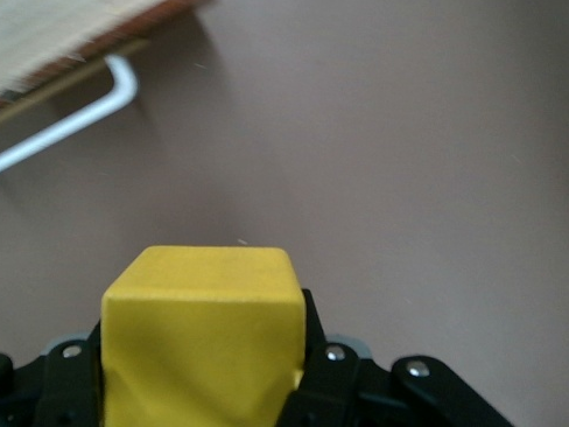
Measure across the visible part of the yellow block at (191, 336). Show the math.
Real size: about 5.0 cm
Edge pixels: (102, 336), (303, 336)
Apparent size = 303 - 102 = 201 px
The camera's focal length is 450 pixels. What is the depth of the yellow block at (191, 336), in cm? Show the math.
Depth = focal length * real size / apparent size = 450 * 5.0 / 201 = 11.2 cm
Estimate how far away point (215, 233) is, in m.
0.480
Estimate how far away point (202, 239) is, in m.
0.481
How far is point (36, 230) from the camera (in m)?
0.480
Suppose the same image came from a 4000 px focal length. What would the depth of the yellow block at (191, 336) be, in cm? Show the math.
Depth = focal length * real size / apparent size = 4000 * 5.0 / 201 = 99.5 cm
